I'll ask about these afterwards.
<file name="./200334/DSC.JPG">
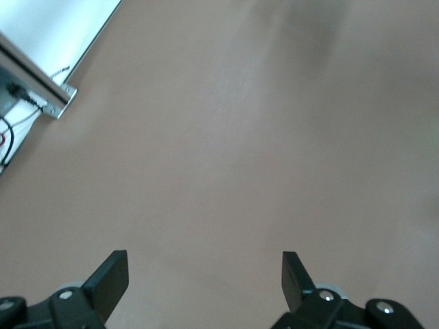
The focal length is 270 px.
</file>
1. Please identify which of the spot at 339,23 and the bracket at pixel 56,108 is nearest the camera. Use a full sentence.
Between the bracket at pixel 56,108 and the spot at 339,23, the nearer to the camera turns out to be the bracket at pixel 56,108.
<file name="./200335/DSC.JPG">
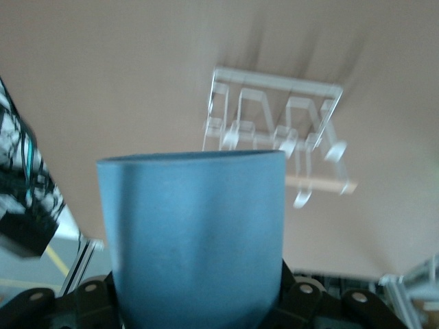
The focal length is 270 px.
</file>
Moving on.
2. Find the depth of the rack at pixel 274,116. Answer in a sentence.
The distance from the camera to the rack at pixel 274,116 comes out to 0.520 m.
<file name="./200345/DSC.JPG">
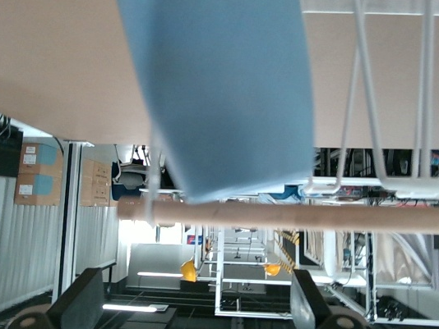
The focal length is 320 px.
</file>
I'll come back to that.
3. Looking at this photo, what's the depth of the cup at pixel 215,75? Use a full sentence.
In camera coordinates, the cup at pixel 215,75 has a depth of 0.107 m.
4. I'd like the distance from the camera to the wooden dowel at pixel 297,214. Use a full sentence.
The wooden dowel at pixel 297,214 has a depth from the camera of 0.160 m.
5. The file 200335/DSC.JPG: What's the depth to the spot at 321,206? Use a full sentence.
Relative to the camera, the spot at 321,206 sits at a depth of 0.719 m.
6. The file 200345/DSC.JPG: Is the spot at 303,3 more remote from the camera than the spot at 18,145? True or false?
false
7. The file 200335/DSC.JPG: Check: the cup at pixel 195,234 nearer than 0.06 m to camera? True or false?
false
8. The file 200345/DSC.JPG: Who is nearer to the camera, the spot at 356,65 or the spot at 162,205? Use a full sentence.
Between the spot at 356,65 and the spot at 162,205, the lens is nearest to the spot at 162,205.
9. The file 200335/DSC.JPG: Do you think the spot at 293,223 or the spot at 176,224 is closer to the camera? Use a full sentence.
Of the spot at 293,223 and the spot at 176,224, the camera is closer to the spot at 176,224.
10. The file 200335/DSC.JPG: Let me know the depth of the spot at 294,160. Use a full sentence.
The distance from the camera to the spot at 294,160 is 0.603 m.
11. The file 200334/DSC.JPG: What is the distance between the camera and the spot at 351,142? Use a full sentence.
The range from the camera to the spot at 351,142 is 0.646 m.
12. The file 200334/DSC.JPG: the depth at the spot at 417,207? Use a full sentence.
The range from the camera to the spot at 417,207 is 0.630 m.
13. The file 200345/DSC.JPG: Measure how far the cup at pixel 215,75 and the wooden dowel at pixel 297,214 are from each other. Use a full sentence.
Taking depth into account, the cup at pixel 215,75 and the wooden dowel at pixel 297,214 are 0.086 m apart.
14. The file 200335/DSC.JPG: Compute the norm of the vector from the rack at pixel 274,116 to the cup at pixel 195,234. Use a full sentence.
The segment joining the rack at pixel 274,116 and the cup at pixel 195,234 has a length of 0.463 m.
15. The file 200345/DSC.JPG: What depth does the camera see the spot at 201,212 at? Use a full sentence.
Seen from the camera, the spot at 201,212 lies at a depth of 0.161 m.
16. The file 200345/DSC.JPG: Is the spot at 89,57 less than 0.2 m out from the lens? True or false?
false
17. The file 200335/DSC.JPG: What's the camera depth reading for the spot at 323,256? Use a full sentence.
From where the picture was taken, the spot at 323,256 is about 0.915 m away.
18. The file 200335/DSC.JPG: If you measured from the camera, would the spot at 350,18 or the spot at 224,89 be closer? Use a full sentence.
From the camera's viewpoint, the closer of the spot at 350,18 and the spot at 224,89 is the spot at 350,18.
